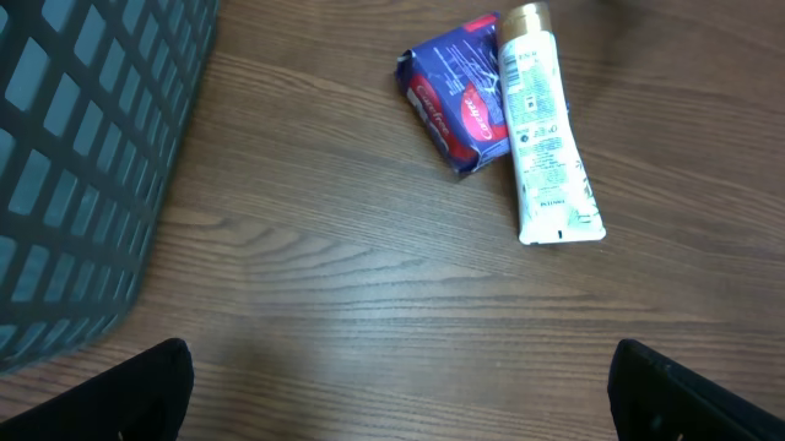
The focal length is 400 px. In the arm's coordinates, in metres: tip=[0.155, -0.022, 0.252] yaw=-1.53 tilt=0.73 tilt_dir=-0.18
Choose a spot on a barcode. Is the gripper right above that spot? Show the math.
Barcode: at (510, 60)
Going straight down, the gripper lands at: (333, 332)
Error right in the picture: about 0.138 m
Error up in the picture: about 0.231 m
Picture right, in the arm's axes = (cos(yaw), sin(yaw)) = (cos(-1.53), sin(-1.53)) = (0.041, -0.999)
Picture up, in the arm's axes = (-sin(yaw), cos(yaw)) = (0.999, 0.041)
Move = error right * picture right + error up * picture up = 0.138 * (0.041, -0.999) + 0.231 * (0.999, 0.041) = (0.236, -0.128) m
Goal = tip + move = (0.155, -0.022) + (0.236, -0.128) = (0.391, -0.150) m
Distance to move = sqrt(0.236^2 + (-0.128)^2) = 0.268 m
Lined up (within 0.02 m)? 0.268 >= 0.02, so no
